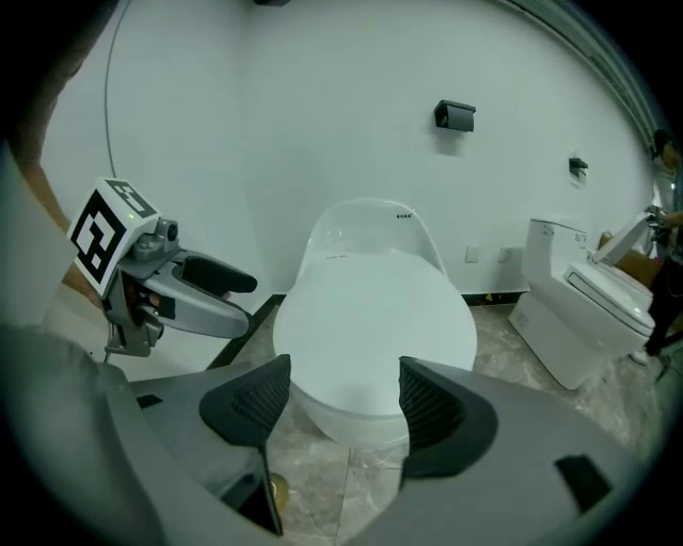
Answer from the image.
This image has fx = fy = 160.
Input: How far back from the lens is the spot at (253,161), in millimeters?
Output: About 742 mm from the camera.
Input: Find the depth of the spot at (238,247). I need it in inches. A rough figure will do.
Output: It's about 32 in away.
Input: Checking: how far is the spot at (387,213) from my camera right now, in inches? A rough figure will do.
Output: I'd say 20 in.
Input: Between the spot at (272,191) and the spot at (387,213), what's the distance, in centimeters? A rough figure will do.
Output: They're about 67 cm apart.
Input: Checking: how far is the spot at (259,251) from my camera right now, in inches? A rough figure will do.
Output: 38 in, roughly.
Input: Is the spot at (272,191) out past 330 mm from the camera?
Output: Yes
